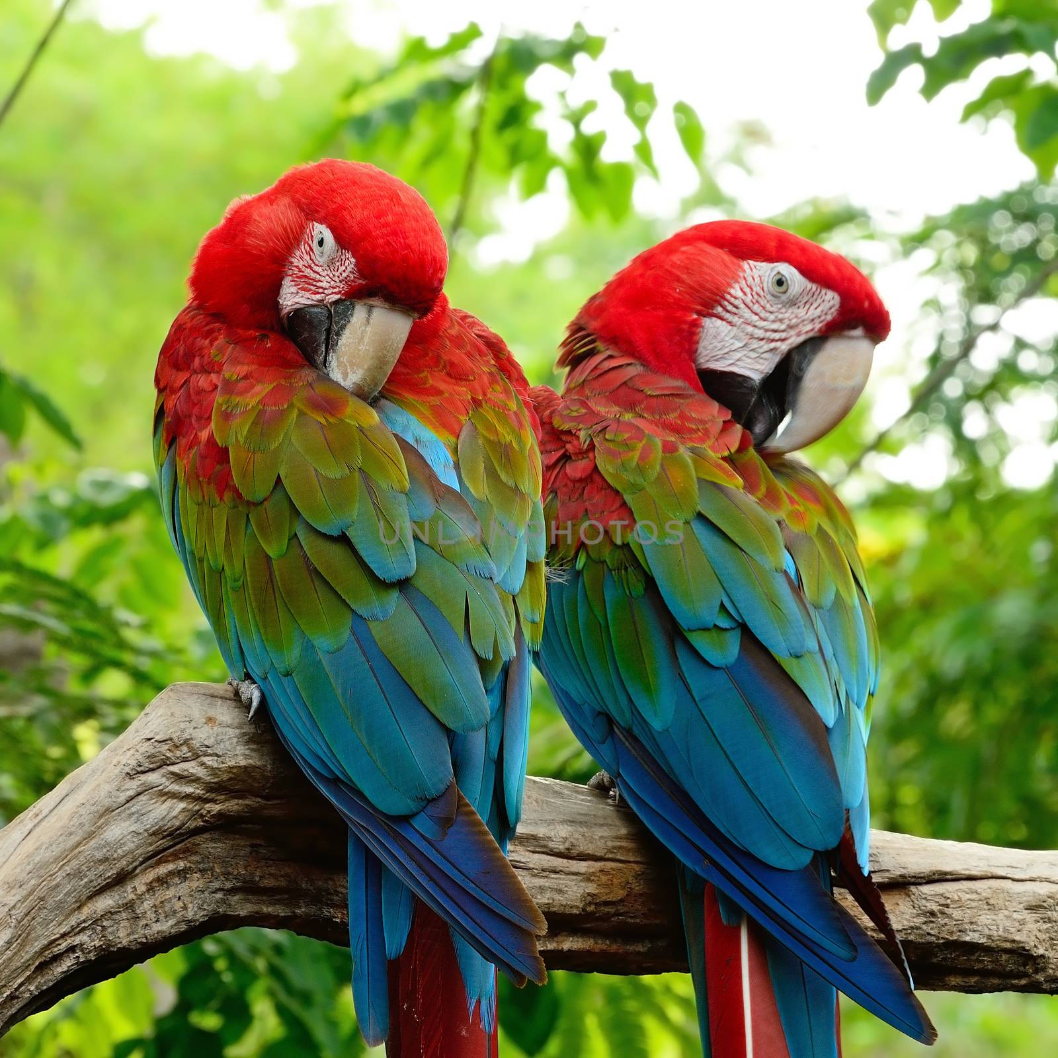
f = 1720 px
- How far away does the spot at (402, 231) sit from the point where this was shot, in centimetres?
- about 82.1 cm
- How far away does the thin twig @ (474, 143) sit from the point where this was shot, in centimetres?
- about 115.4 cm
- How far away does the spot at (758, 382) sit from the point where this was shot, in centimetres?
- about 97.7 cm
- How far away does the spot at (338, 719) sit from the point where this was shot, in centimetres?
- about 74.7 cm
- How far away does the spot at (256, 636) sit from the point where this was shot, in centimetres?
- about 78.2 cm
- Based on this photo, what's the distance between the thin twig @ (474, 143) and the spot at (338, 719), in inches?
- about 21.0 in
